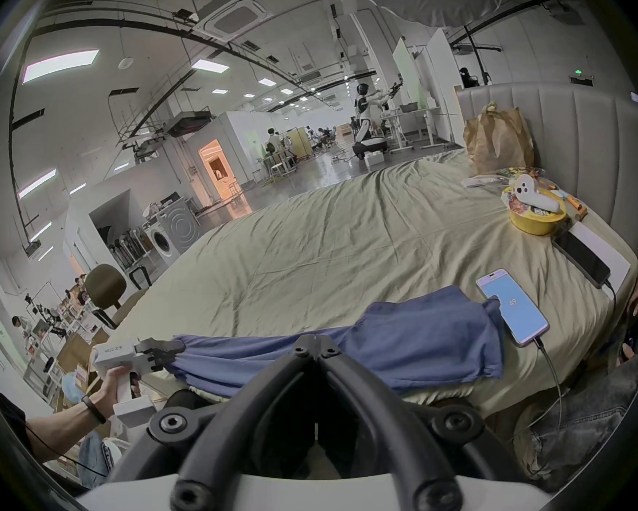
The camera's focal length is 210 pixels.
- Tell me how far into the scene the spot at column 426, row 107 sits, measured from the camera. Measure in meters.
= 2.66
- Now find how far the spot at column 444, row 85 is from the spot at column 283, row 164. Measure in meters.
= 4.42
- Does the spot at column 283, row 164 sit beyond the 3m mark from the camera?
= Yep.
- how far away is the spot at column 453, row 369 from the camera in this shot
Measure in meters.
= 0.20
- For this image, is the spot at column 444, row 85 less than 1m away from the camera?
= Nope.
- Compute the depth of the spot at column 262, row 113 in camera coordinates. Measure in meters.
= 6.21
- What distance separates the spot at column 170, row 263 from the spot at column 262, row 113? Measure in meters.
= 6.43
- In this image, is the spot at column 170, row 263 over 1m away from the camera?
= Yep.
